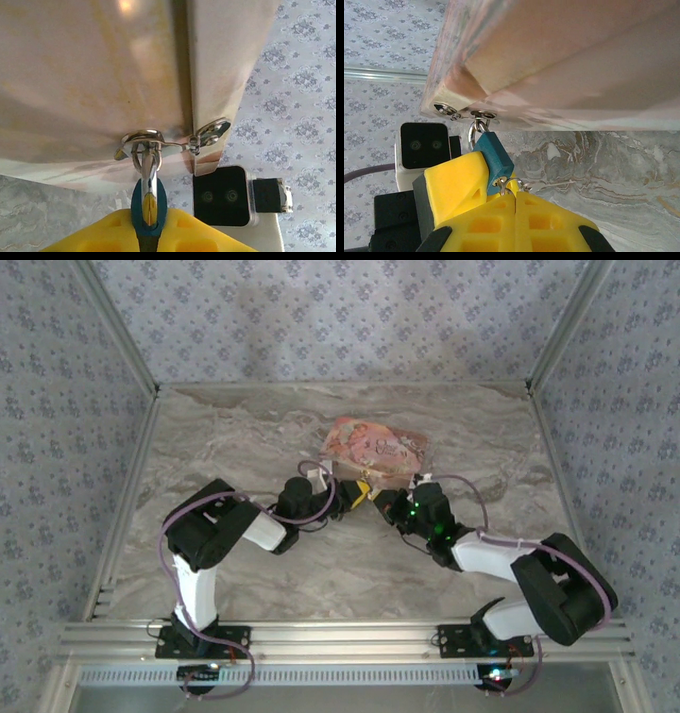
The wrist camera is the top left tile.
Looking through the camera, the padlock @ (x=149, y=169) is about 8.1 centimetres away.
Before approaching the padlock @ (x=149, y=169), the arm must first move 0.0 centimetres right and 2.5 centimetres up.
